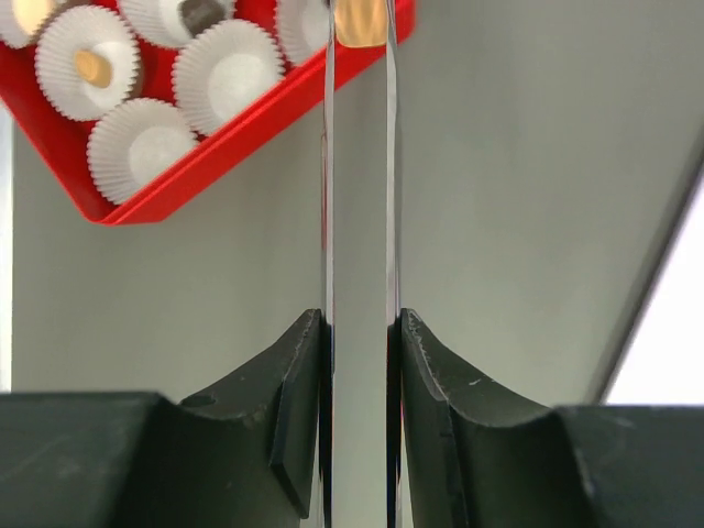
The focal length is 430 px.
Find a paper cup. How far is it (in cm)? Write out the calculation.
Position in the image: (231, 65)
Edges: (178, 106), (270, 36)
Size in the image = sqrt((270 - 178)^2 + (106 - 36)^2) = 116 px
True size: about 7.7 cm
Distance = focal length * true size / size in the image = 430 * 7.7 / 116 = 28.5 cm
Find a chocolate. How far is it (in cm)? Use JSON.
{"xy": [199, 15], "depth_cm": 28.2}
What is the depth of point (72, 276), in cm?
34.6
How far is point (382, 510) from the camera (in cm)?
34.1
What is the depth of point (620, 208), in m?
0.29
